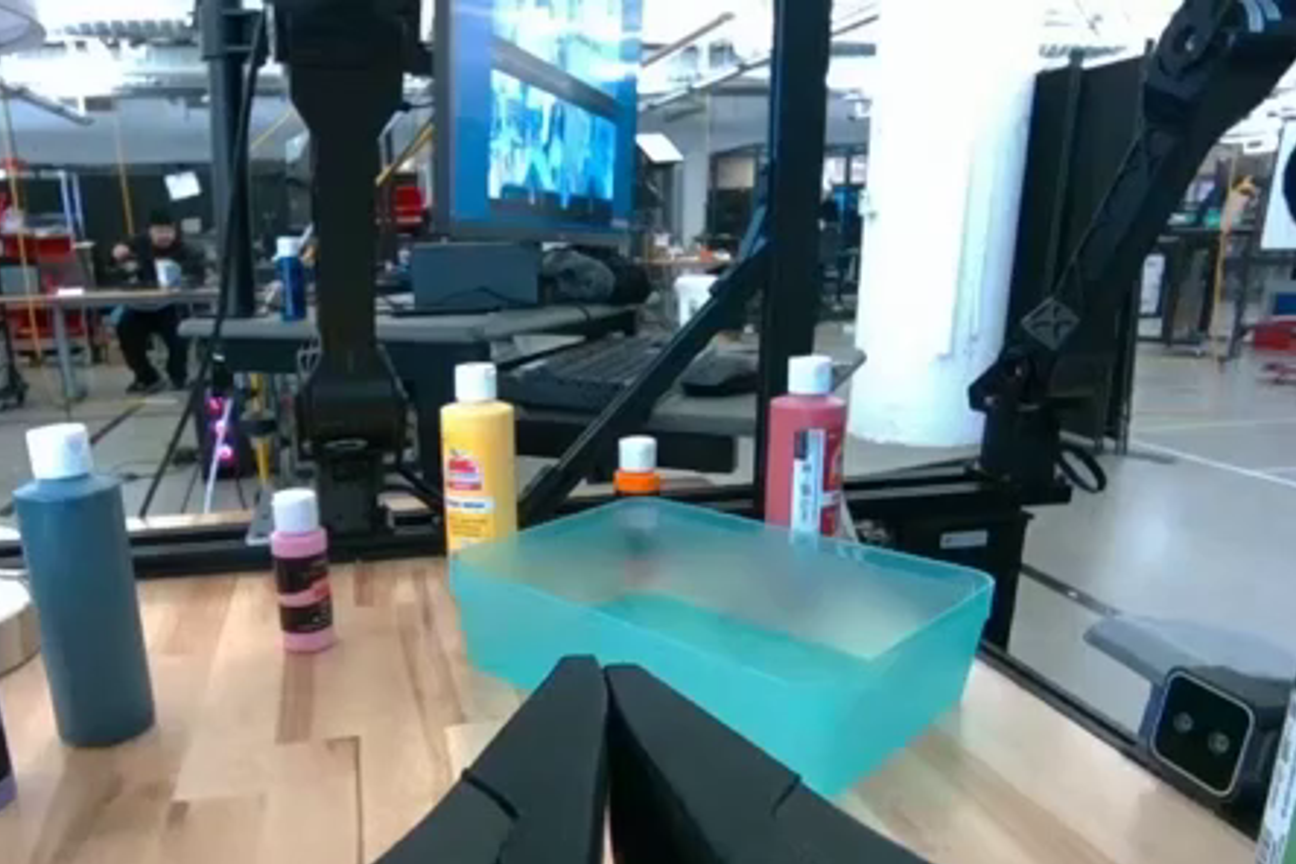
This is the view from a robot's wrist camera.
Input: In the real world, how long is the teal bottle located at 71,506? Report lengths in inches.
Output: 6.5 inches
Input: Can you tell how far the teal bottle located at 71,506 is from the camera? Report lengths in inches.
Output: 18.0 inches
